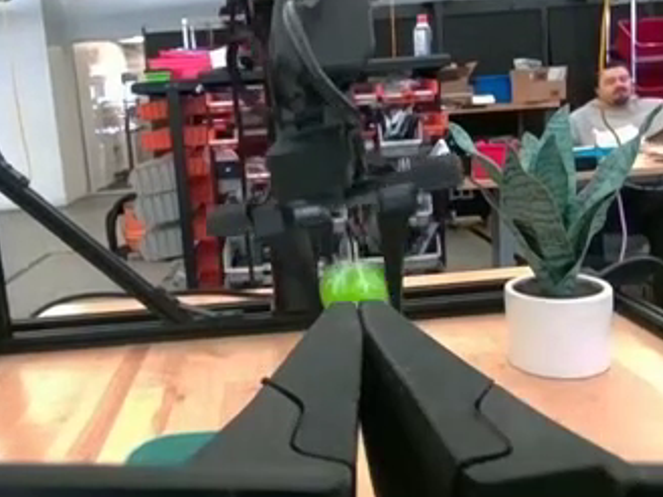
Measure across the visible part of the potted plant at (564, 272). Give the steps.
True size ≈ 22.1 cm
Edge pixels: (544, 133), (579, 377)
Size in the image = √((579 - 544)² + (377 - 133)²) = 246 px
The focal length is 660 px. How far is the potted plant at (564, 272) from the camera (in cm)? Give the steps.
Depth = focal length · true size / size in the image = 660 · 22.1 / 246 = 59.3 cm
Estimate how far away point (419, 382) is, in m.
0.07
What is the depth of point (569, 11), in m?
4.18
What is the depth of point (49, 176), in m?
4.86
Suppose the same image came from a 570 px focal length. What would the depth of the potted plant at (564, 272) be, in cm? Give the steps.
Depth = focal length · true size / size in the image = 570 · 22.1 / 246 = 51.2 cm
